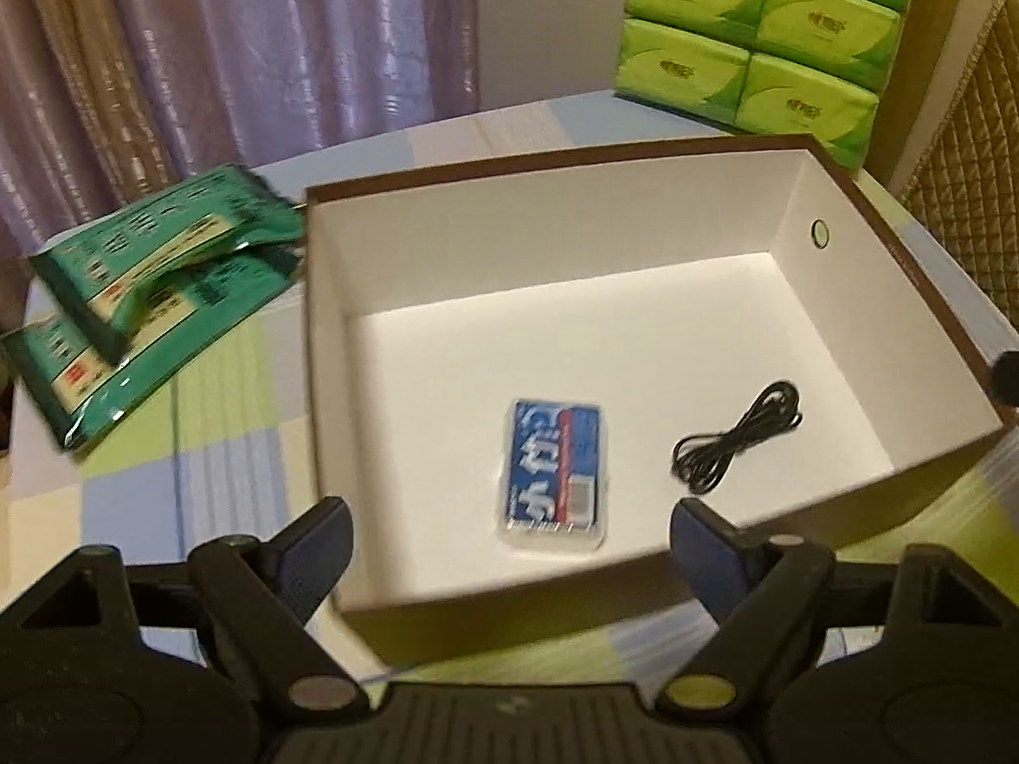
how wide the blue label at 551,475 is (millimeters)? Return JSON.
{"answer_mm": 48}

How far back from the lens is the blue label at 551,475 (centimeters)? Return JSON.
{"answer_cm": 34.0}

